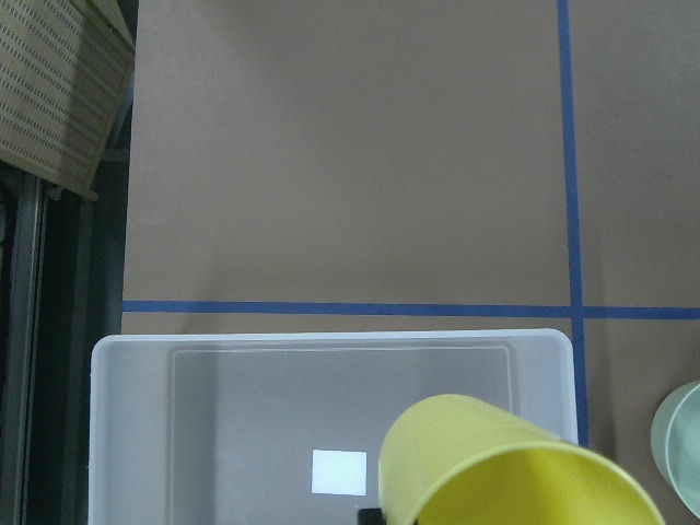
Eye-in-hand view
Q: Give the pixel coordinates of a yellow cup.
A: <503, 470>
